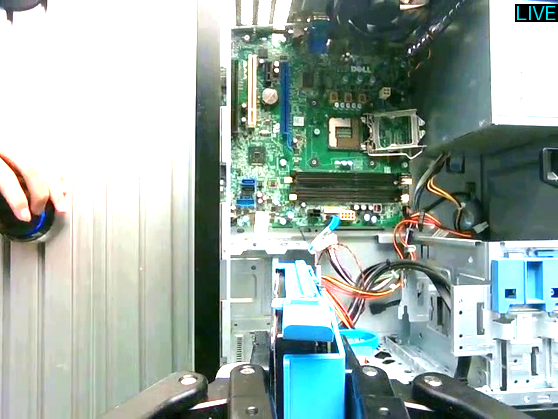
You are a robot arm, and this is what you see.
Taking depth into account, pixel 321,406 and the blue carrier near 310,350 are 18 mm apart.
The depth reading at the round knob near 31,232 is 387 mm.
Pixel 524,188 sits 388 mm from the camera.
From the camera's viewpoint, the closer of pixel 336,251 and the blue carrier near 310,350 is the blue carrier near 310,350.
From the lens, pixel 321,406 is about 116 mm away.
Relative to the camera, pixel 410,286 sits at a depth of 396 mm.
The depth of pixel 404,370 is 359 mm.
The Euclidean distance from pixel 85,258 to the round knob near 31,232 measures 63 mm.
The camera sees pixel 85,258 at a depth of 420 mm.
